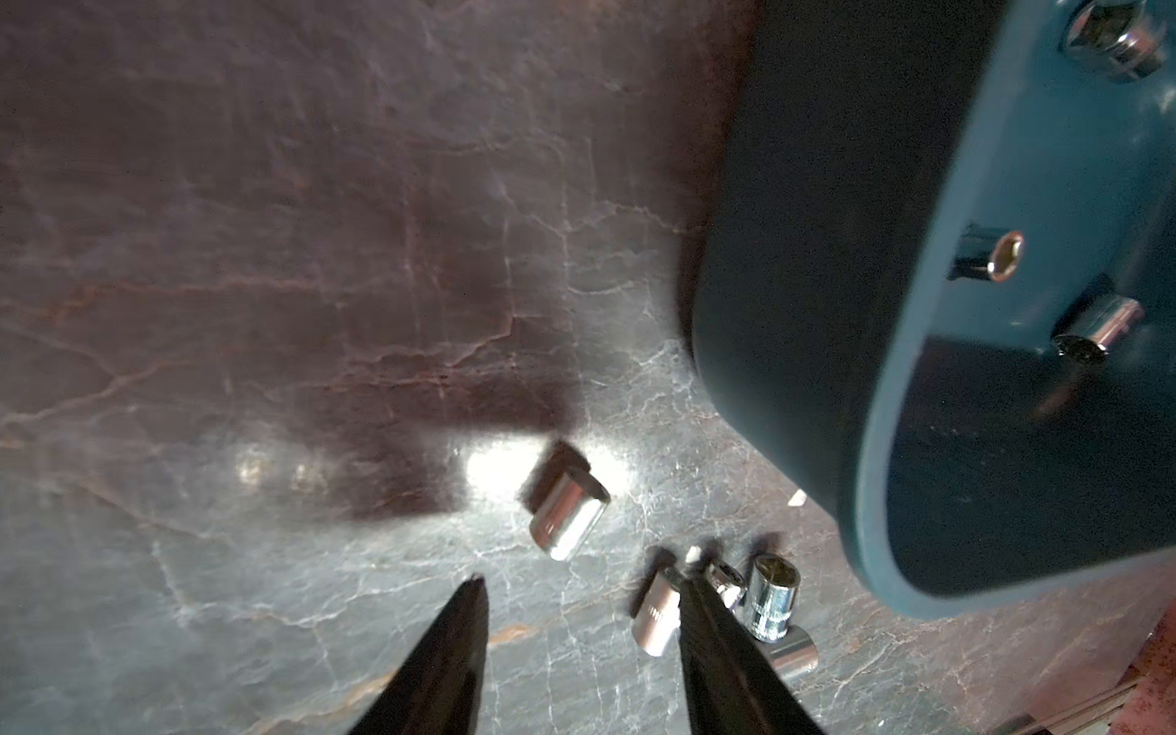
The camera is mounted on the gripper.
**Question:** What would a ruler say the short socket at [573, 506] is, lengthwise? Use centimetres. Write numbers in words.
**Answer:** Two centimetres.

**Question:** Does the short socket at [573, 506] surpass 3 centimetres in width? Write 1 for yes and 0 for no.
**Answer:** 0

**Question:** For this image, determine the depth of the short socket at [573, 506]. Use centimetres. Write numbers in words.
**Answer:** Eleven centimetres.

